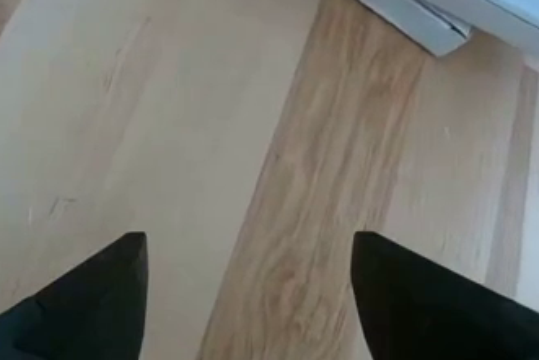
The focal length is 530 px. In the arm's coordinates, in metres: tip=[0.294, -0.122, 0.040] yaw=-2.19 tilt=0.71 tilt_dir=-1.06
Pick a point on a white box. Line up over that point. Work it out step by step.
White box: at (433, 28)
Spot straight below the gripper: (188, 274)
Gap right in the image ≈ 0.085 m
Gap up in the image ≈ 0.086 m
Image right, in the arm's axes = (cos(yaw), sin(yaw)) = (cos(-2.19), sin(-2.19)) = (-0.580, -0.814)
Image up, in the arm's axes = (-sin(yaw), cos(yaw)) = (0.814, -0.580)
Move = gap right × image right + gap up × image up = 0.085 × (-0.580, -0.814) + 0.086 × (0.814, -0.580) = (0.021, -0.119) m
Goal = tip + move = (0.294, -0.122) + (0.021, -0.119) = (0.315, -0.241) m
Distance to move = √(0.021² + (-0.119)²) = 0.121 m
Lined up to begin with (within 0.02 m)? 0.121 ≥ 0.02, so no
